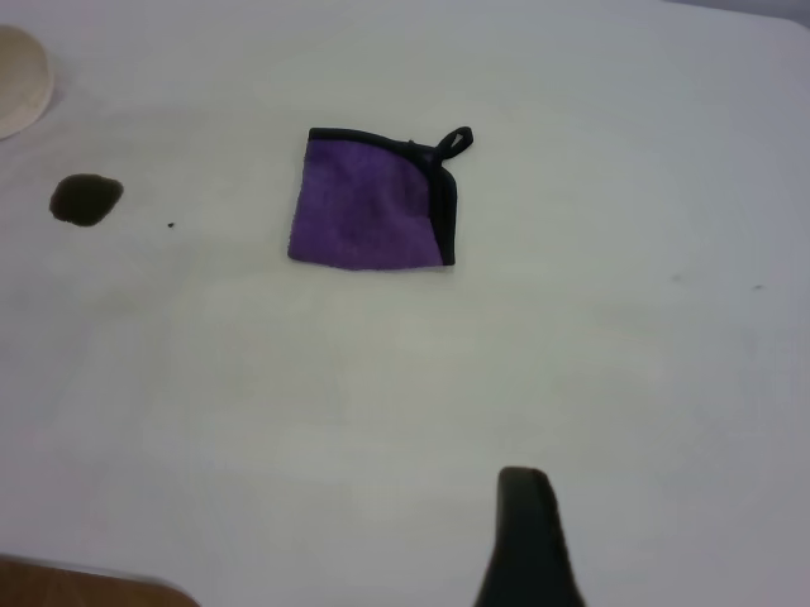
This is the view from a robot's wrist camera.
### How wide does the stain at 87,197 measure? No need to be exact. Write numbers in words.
Forty-seven millimetres.

